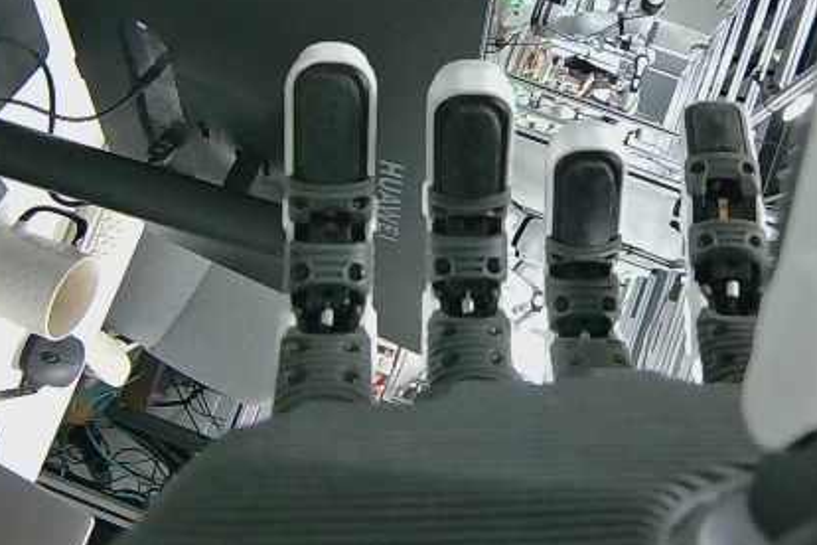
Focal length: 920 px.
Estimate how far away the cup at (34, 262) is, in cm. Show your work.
Real size ≈ 11.9 cm
Endpoints: (9, 318), (60, 207)
Size in the image = √((60 − 9)² + (318 − 207)²) = 122 px
Depth = focal length × real size ÷ size in the image = 920 × 11.9 ÷ 122 = 89.7 cm
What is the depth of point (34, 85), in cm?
81.8
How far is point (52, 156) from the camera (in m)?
0.65
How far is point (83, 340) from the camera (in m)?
1.09
